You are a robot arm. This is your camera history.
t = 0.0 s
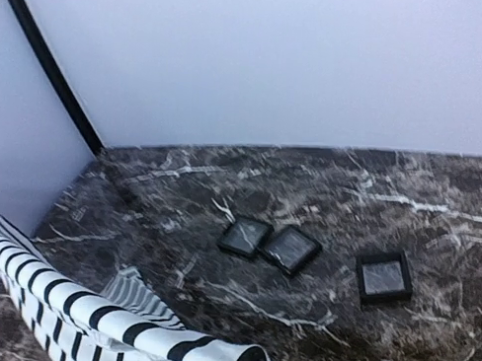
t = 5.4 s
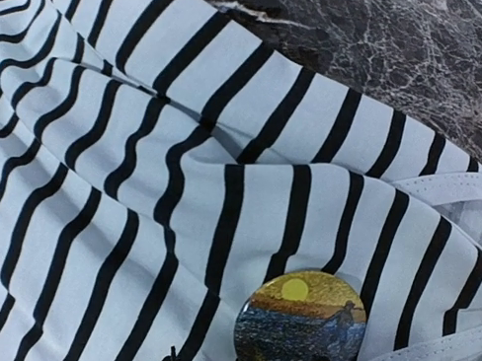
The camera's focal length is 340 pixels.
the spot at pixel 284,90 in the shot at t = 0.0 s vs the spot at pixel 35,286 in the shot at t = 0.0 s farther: The spot at pixel 284,90 in the shot at t = 0.0 s.
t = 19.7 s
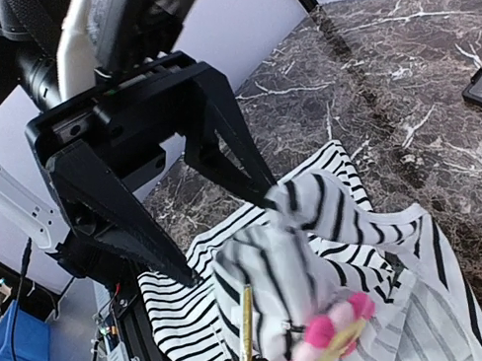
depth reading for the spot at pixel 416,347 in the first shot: 0.34 m.
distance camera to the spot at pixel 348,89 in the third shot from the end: 0.57 m.
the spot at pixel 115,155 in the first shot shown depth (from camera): 0.88 m.
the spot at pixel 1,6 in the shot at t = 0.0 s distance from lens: 0.64 m.
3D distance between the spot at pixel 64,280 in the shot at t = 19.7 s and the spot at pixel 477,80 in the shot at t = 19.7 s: 0.91 m.
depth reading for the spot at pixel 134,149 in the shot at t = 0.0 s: 0.87 m.
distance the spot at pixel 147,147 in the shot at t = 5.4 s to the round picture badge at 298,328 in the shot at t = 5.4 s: 0.07 m.
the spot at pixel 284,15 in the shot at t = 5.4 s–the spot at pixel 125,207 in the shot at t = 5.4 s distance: 0.10 m.
